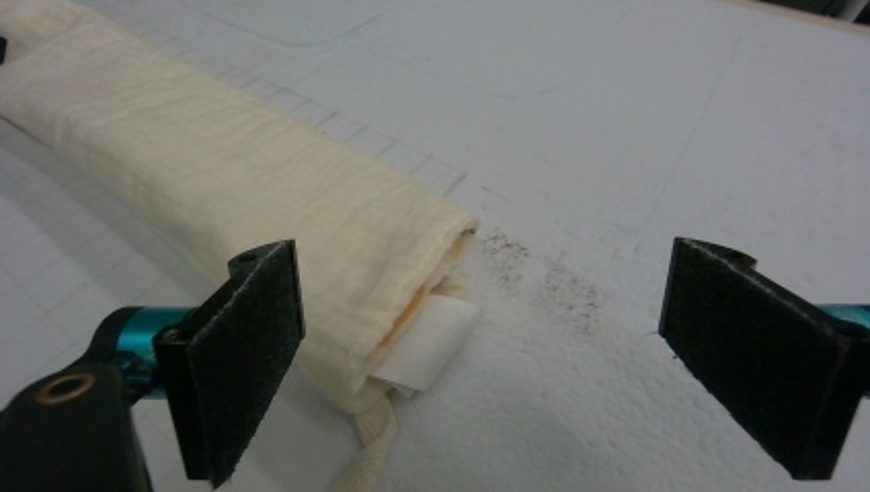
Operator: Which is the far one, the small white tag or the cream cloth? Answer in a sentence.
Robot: It's the cream cloth.
